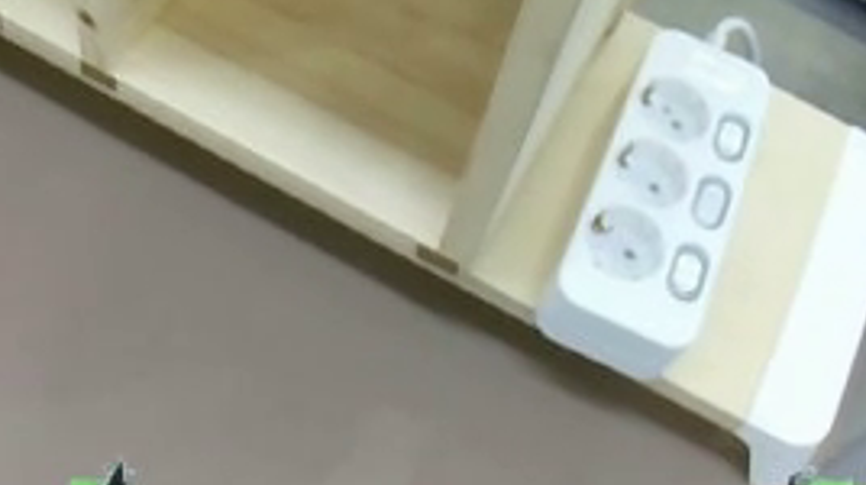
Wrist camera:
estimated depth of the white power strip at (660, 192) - 54.5 centimetres
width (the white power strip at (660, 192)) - 6.9 centimetres
